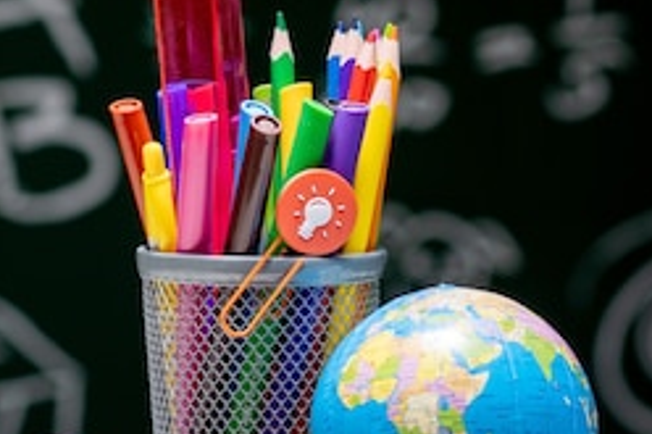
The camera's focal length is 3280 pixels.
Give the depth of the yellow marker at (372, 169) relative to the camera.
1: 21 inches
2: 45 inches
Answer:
2
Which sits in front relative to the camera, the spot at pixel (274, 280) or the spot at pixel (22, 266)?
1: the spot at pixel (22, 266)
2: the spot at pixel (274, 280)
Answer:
2
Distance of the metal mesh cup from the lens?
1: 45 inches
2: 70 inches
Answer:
1
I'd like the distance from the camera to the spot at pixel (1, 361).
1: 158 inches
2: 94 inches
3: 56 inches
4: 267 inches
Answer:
3
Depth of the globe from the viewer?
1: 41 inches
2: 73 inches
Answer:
1
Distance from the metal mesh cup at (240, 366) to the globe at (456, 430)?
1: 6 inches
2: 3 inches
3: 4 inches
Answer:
3
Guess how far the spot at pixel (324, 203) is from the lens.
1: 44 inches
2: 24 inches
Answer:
1
